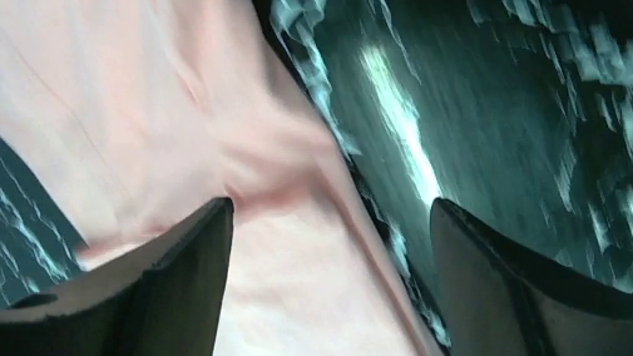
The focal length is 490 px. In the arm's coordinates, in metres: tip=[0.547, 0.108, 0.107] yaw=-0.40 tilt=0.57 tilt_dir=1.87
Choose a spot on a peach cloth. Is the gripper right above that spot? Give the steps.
Peach cloth: pixel (95, 26)
Where the gripper would land: (408, 106)
Error right in the image: about -0.173 m
Error up in the image: about 0.026 m
Image right, in the arm's axes = (cos(yaw), sin(yaw)) = (cos(-0.40), sin(-0.40)) = (0.921, -0.389)
Image up, in the arm's axes = (-sin(yaw), cos(yaw)) = (0.389, 0.921)
Move = error right * image right + error up * image up = -0.173 * (0.921, -0.389) + 0.026 * (0.389, 0.921) = (-0.149, 0.091) m
Target = tip + move = (0.547, 0.108) + (-0.149, 0.091) = (0.398, 0.199) m
Distance to move = sqrt((-0.149)^2 + 0.091^2) = 0.175 m
Lined up (within 0.02 m)? 0.175 >= 0.02, so no
